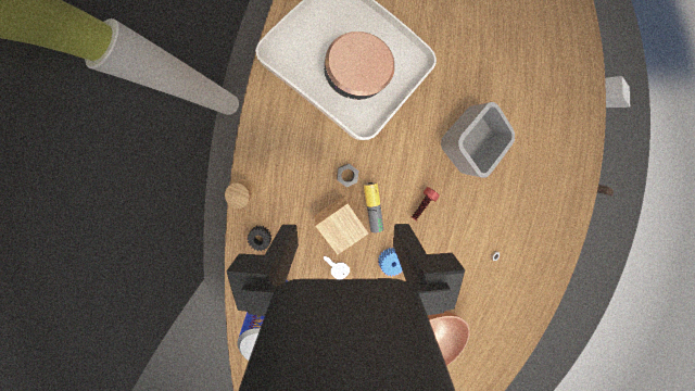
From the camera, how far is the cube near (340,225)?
approx. 28.8 centimeters
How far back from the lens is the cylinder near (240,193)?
approx. 27.2 centimeters
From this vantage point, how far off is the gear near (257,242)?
approx. 31.5 centimeters
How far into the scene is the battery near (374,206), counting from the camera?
approx. 31.8 centimeters
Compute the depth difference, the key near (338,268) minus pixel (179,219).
approx. -42.7 centimeters
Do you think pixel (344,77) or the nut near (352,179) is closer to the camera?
pixel (344,77)
